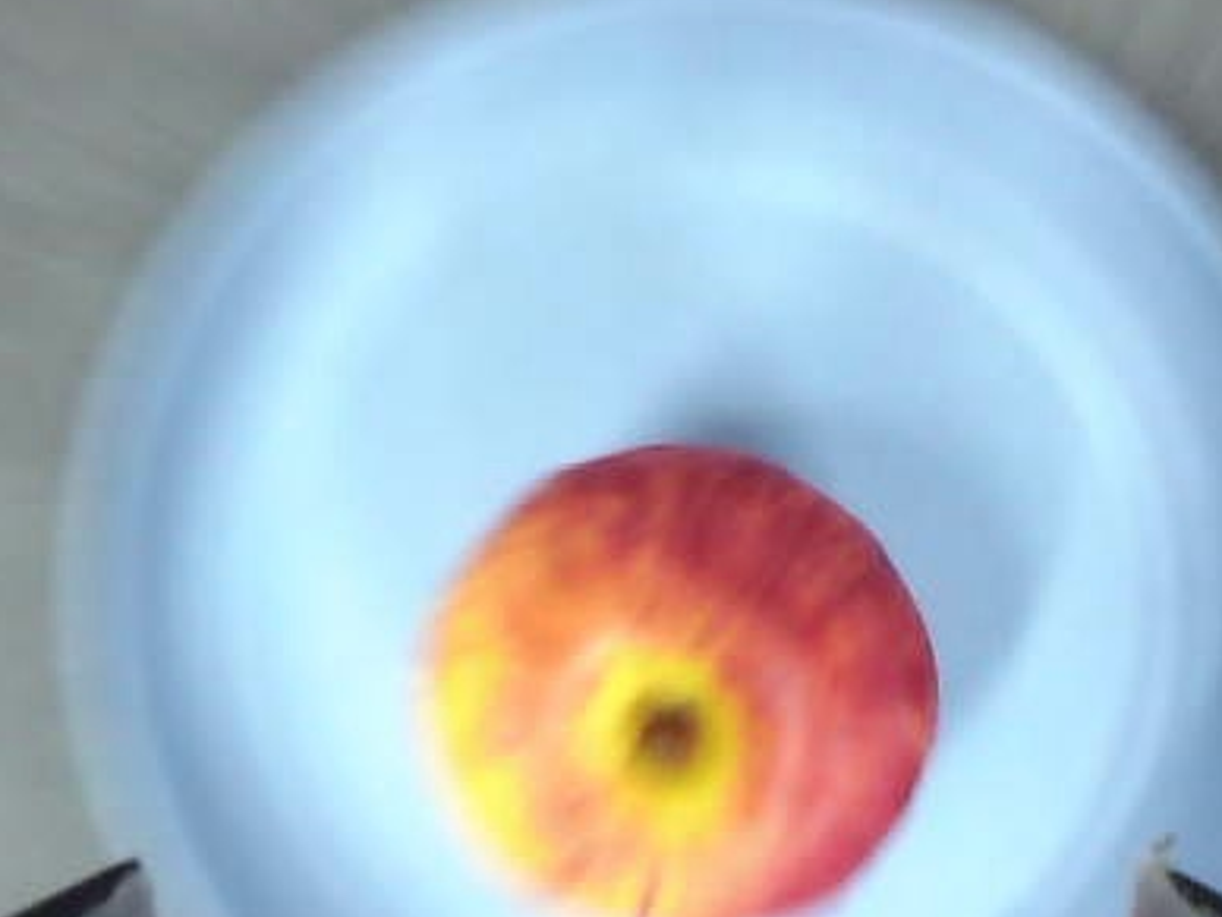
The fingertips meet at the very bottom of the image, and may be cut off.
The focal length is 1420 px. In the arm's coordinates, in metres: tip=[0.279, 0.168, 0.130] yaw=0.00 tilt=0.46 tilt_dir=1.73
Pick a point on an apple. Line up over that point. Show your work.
Apple: at (681, 669)
Where the gripper would land: (688, 856)
Error right in the picture ≈ 0.000 m
Error up in the picture ≈ 0.024 m
Picture right, in the arm's axes = (cos(yaw), sin(yaw)) = (cos(0.00), sin(0.00)) = (1.000, 0.000)
Picture up, in the arm's axes = (-sin(yaw), cos(yaw)) = (0.000, 1.000)
Move = error right · picture right + error up · picture up = 0.000 · (1.000, 0.000) + 0.024 · (0.000, 1.000) = (0.000, 0.024) m
New position = tip + move = (0.279, 0.168) + (0.000, 0.024) = (0.279, 0.192) m
Length of the move = √(0.000² + 0.024²) = 0.024 m
Already lined up (within 0.02 m)? 0.024 ≥ 0.02, so no
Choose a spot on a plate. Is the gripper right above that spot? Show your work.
Plate: at (795, 206)
Where the gripper would land: (688, 856)
Error right in the picture ≈ 0.015 m
Error up in the picture ≈ 0.108 m
Picture right, in the arm's axes = (cos(yaw), sin(yaw)) = (cos(0.00), sin(0.00)) = (1.000, 0.000)
Picture up, in the arm's axes = (-sin(yaw), cos(yaw)) = (0.000, 1.000)
Move = error right · picture right + error up · picture up = 0.015 · (1.000, 0.000) + 0.108 · (0.000, 1.000) = (0.015, 0.108) m
New position = tip + move = (0.279, 0.168) + (0.015, 0.108) = (0.294, 0.276) m
Length of the move = √(0.015² + 0.108²) = 0.109 m
Lined up (within 0.02 m)? 0.109 ≥ 0.02, so no
